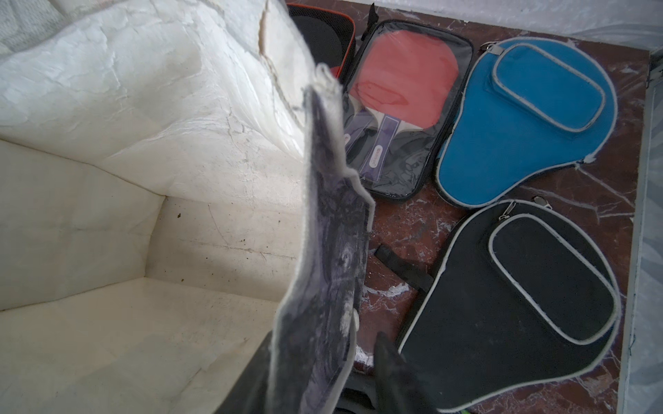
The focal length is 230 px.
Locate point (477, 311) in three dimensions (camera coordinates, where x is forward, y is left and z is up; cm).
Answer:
(28.6, -19.0, -11.8)

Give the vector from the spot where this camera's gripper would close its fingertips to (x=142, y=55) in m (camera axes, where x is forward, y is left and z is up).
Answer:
(0.043, 0.108, 0.135)

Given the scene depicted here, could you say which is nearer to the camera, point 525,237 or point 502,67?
point 525,237

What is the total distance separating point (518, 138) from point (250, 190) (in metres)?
0.376

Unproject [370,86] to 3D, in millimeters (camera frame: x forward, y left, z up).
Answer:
(371, -75, 182)

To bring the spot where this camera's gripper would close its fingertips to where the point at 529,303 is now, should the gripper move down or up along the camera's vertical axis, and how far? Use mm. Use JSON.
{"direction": "down", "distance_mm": 54}

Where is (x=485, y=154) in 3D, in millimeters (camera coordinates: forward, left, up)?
(324, -226, 70)

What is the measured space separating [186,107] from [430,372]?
365 millimetres

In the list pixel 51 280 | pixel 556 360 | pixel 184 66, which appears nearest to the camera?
pixel 184 66

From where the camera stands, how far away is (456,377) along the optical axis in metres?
0.274

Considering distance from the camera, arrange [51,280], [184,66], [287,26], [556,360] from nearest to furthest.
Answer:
[287,26]
[184,66]
[51,280]
[556,360]

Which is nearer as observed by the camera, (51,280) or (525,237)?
(51,280)

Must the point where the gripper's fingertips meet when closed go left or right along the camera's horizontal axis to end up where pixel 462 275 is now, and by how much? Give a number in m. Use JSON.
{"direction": "right", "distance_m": 0.179}

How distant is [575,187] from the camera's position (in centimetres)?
33.5

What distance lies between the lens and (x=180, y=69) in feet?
0.478

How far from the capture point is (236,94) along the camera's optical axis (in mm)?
147

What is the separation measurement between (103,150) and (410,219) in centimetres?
37.6

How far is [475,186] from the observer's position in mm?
318

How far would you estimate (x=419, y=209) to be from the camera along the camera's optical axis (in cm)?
35.3

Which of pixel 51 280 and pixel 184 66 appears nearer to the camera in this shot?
pixel 184 66

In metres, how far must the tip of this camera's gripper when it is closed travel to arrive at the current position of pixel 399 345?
0.252

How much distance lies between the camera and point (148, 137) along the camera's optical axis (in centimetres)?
22.0

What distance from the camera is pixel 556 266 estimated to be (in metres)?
0.278

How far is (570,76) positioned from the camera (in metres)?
0.324

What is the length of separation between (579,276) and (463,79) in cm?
28.2

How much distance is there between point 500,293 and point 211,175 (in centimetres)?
38.3

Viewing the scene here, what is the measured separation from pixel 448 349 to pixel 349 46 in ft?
1.413
